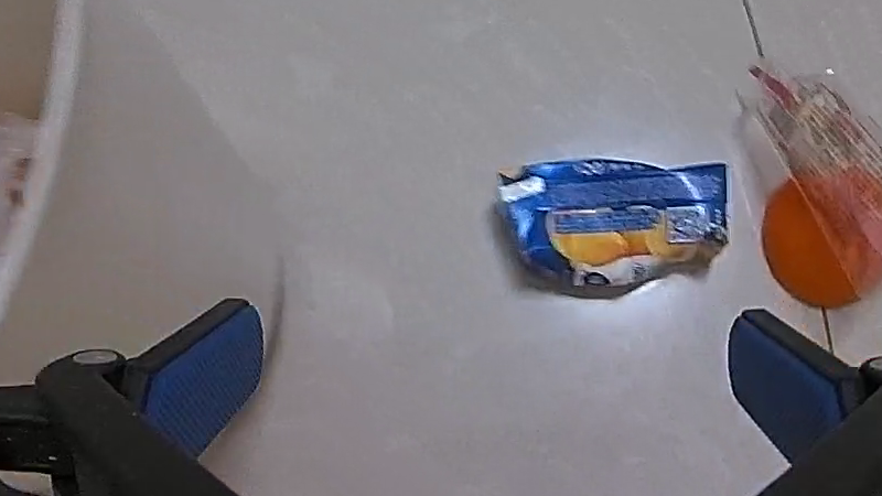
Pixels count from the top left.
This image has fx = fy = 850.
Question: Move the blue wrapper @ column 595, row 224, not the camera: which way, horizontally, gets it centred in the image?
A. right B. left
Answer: B

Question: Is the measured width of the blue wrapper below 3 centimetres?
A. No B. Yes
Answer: A

